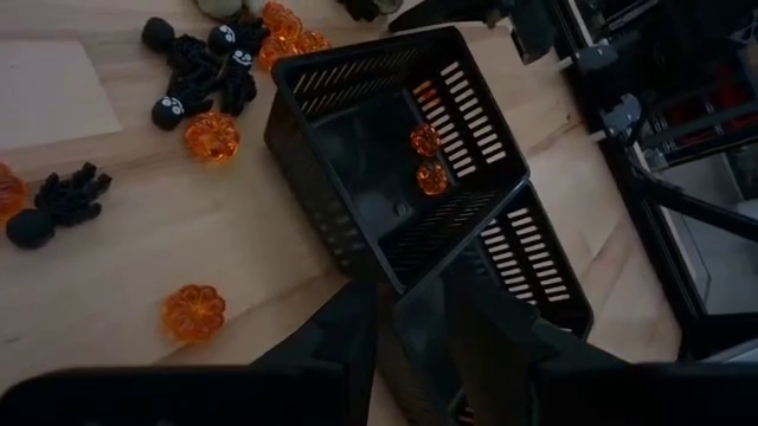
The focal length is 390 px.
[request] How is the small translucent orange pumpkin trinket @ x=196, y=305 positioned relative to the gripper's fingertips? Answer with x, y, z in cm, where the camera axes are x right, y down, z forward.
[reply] -8.6, 1.7, 4.6
